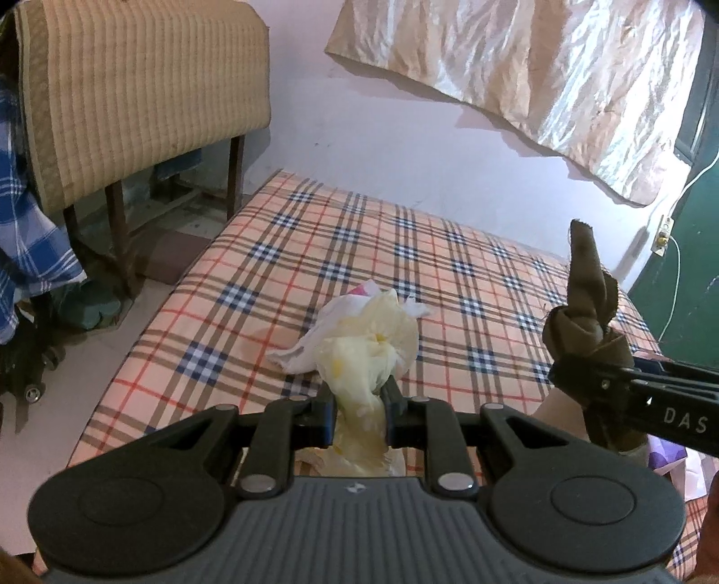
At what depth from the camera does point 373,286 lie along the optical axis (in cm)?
36.0

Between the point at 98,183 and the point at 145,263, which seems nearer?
the point at 98,183

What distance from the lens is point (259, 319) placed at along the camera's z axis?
0.352m

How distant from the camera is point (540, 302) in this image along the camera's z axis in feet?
1.712

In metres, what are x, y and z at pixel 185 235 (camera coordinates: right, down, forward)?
(-0.649, -0.270, 1.115)

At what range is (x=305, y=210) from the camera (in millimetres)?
555

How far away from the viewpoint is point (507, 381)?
0.369 m

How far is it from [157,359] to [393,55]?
3.357 feet

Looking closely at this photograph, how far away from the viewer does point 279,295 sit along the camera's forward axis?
15.24 inches

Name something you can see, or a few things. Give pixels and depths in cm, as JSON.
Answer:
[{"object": "olive garment", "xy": [584, 306], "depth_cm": 16.9}, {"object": "bunched pale yellow cloth", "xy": [373, 346], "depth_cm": 14.4}, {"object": "tan woven mat", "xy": [144, 90], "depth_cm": 48.8}]

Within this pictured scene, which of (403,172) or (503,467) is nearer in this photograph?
(503,467)

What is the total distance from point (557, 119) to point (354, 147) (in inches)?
27.90

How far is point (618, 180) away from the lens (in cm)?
88.9

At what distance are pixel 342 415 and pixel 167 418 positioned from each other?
19.6cm

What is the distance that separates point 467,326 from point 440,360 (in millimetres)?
81

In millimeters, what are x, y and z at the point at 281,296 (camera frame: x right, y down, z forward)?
(-91, -13, 387)

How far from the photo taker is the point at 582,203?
3.274ft
